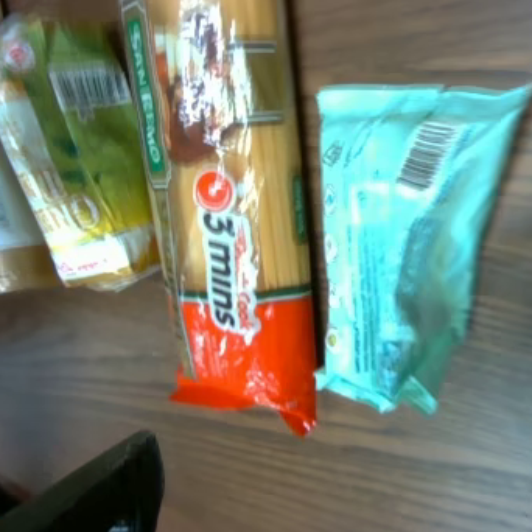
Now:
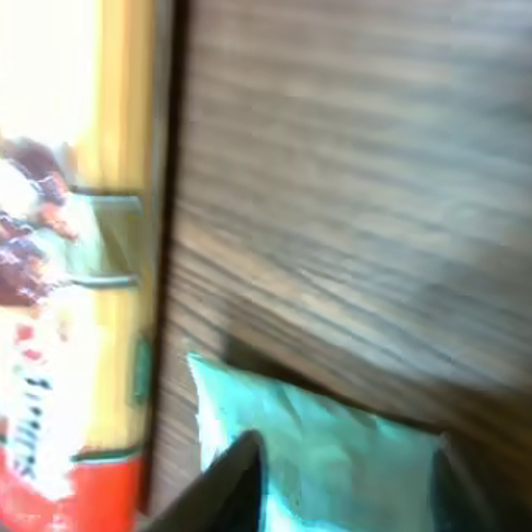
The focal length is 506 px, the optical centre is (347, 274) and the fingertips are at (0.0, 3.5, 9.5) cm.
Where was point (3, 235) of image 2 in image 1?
[186, 101]
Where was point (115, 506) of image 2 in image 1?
[296, 341]
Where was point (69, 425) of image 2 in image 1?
[251, 261]
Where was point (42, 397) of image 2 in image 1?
[229, 243]
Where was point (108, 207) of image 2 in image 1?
[253, 53]
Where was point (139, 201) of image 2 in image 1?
[273, 48]
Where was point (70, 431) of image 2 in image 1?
[253, 267]
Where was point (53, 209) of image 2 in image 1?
[217, 66]
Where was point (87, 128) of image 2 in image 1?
out of view
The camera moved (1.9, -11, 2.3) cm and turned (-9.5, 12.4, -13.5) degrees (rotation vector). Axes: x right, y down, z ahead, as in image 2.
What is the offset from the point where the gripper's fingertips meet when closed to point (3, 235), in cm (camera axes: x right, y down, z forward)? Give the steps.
Match in image 1: (186, 101)
Lens distortion: small
With the camera's turn undone = (186, 101) rotated by (9.5, -12.4, 13.5) degrees = (101, -76)
Disparity in y = -76 − 235 = -311 px
Pixels from centre = -76 − 274 = -350 px
Depth = (focal length × move down − pixels from centre × move ahead) ÷ disparity = (506 × (-11) − (-350) × 2.3) ÷ (-311) = (-5566 − (-805)) ÷ (-311) = -4761 ÷ (-311) = 15.3 cm
Right of the camera = (x − centre x) × depth ÷ focal length = (3 − 347) × 15.3 ÷ 506 = -10.4 cm
Down from the camera = (y − centre y) × depth ÷ focal length = (235 − 274) × 15.3 ÷ 506 = -1.2 cm
From the fingertips = (right, down, depth) − fingertips = (-10.4, -1.2, 15.3) − (0.0, 3.5, 9.5) = (-10.4, -4.7, 5.8) cm
Would closing now pinch that exact spot? no
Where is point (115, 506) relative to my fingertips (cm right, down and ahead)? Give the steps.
Match in image 1: (296, 341)
Lens distortion: small
With the camera's turn undone = (296, 341) rotated by (9.5, -12.4, 13.5) degrees = (177, 231)
Disparity in y = 231 − 506 = -275 px
Pixels from centre = 231 − 274 = -43 px
Depth = (focal length × move down − pixels from centre × move ahead) ÷ disparity = (506 × (-11) − (-43) × 2.3) ÷ (-275) = (-5566 − (-98.9)) ÷ (-275) = -5467.1 ÷ (-275) = 19.9 cm
Right of the camera = (x − centre x) × depth ÷ focal length = (115 − 347) × 19.9 ÷ 506 = -9.1 cm
Down from the camera = (y − centre y) × depth ÷ focal length = (506 − 274) × 19.9 ÷ 506 = 9.1 cm
From the fingertips = (right, down, depth) − fingertips = (-9.1, 9.1, 19.9) − (0.0, 3.5, 9.5) = (-9.1, 5.6, 10.4) cm
Would closing now pinch that exact spot? no
